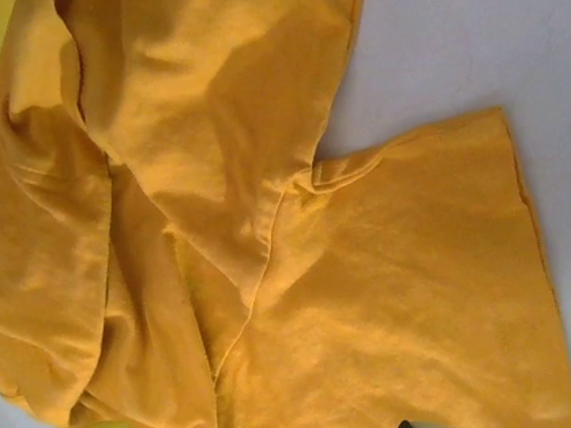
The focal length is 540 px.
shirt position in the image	[398, 296]
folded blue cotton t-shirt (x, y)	Not visible
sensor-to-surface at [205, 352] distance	250 millimetres
